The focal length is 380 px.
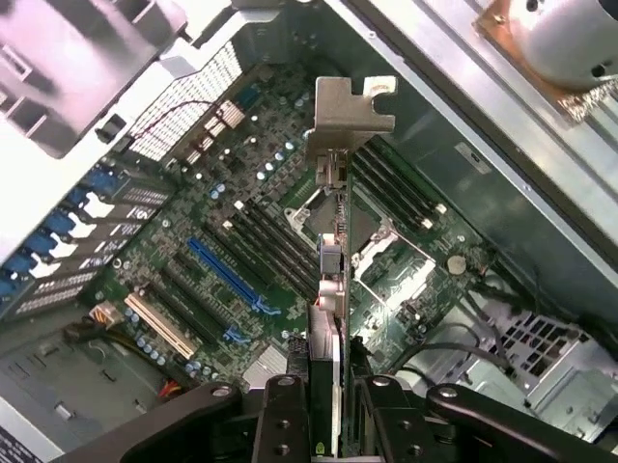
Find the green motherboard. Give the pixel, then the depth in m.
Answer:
[182,227], 0.383 m

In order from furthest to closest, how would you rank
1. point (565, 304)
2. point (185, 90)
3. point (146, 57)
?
point (146, 57) → point (565, 304) → point (185, 90)

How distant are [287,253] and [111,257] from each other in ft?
0.57

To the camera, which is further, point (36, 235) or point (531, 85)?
point (531, 85)

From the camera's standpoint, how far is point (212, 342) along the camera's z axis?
38.3cm

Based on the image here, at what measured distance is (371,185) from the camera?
0.38 m

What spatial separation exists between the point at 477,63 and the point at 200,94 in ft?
0.97

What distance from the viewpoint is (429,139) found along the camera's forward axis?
0.976 feet

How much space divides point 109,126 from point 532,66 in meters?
0.41

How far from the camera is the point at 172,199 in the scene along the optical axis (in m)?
0.38

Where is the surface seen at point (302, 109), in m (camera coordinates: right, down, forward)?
(-0.006, -0.128, 0.383)

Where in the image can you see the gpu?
[333, 274]

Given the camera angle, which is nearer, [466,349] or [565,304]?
[466,349]

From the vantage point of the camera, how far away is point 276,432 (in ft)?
0.26

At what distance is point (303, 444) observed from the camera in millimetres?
76

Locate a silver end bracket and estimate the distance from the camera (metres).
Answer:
(349,106), 0.115 metres

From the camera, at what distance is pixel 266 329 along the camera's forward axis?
1.265 feet

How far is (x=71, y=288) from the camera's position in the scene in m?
0.35

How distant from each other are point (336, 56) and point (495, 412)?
29.1 centimetres

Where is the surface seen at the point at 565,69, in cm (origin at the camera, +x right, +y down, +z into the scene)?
(26.1, -16.9, 38.1)
